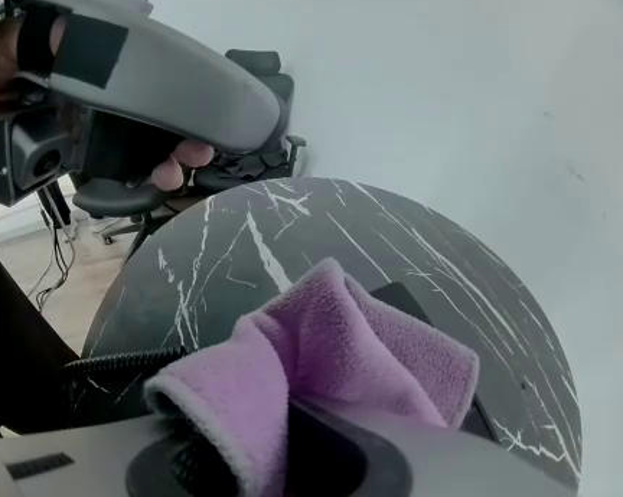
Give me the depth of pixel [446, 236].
Estimated at 0.468 m.
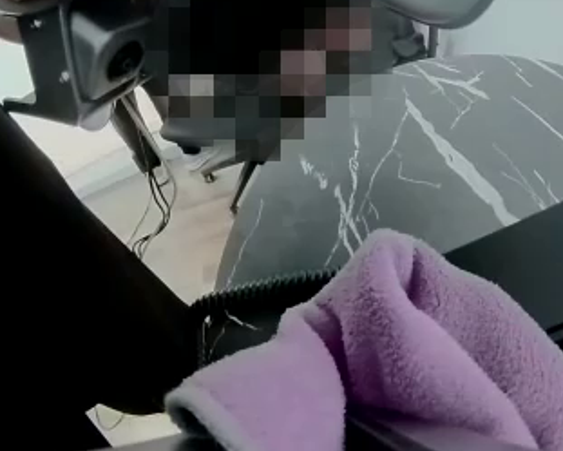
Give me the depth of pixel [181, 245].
Estimated at 1.352 m.
